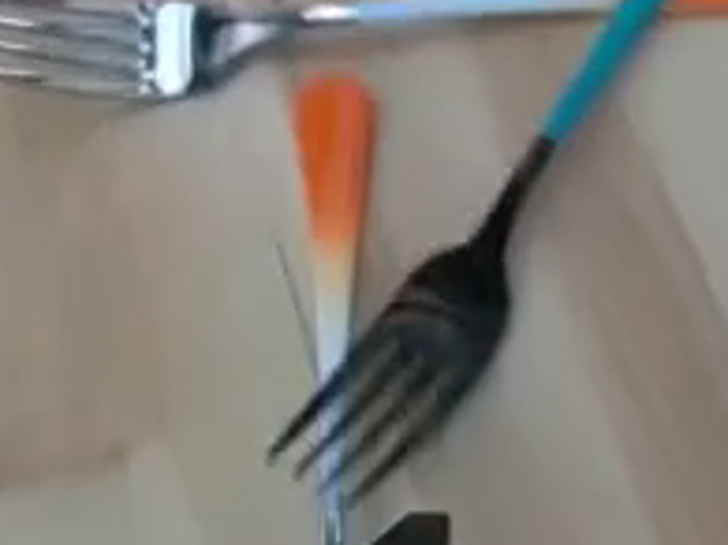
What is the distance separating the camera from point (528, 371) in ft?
0.852

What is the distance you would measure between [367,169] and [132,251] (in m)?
0.057

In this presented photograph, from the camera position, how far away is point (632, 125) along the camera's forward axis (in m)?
0.273

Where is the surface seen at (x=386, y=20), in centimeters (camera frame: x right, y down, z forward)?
(0.6, -5.9, 29.3)

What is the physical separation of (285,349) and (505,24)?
0.093 metres

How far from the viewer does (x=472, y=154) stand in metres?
0.279

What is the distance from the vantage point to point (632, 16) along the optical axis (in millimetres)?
274

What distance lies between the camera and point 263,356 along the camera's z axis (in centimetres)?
27.3

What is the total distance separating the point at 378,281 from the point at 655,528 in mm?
82

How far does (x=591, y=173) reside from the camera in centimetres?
27.2

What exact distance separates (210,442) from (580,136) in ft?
0.352

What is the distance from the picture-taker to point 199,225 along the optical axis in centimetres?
28.5

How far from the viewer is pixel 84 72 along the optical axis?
303mm

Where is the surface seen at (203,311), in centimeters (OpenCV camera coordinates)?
(-3.5, 0.9, 27.8)

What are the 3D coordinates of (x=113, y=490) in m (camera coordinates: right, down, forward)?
(-0.053, 0.048, 0.269)

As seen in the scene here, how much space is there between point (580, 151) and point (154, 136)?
9.9cm

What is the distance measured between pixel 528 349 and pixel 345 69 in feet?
0.267

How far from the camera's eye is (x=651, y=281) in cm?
26.1
